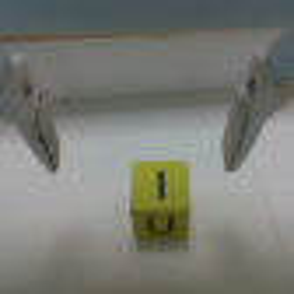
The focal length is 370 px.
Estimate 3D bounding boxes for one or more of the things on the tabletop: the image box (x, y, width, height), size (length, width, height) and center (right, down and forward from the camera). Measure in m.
1. yellow letter cube: [130, 161, 59, 77], [0.035, 0.033, 0.036], [0.008, 0.033, 0.223] m

